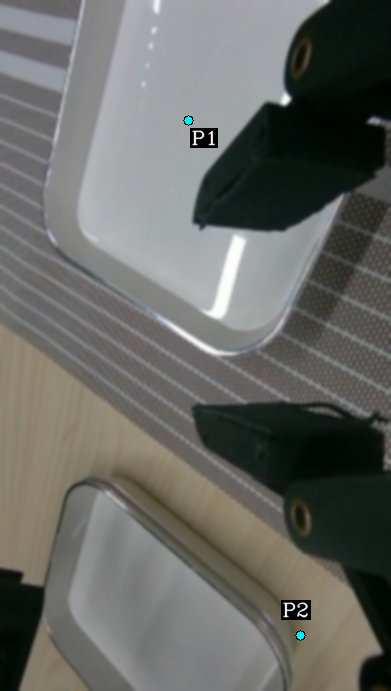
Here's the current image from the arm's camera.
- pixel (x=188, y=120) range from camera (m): 0.195
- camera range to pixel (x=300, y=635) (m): 0.205
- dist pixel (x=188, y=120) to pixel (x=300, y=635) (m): 0.251
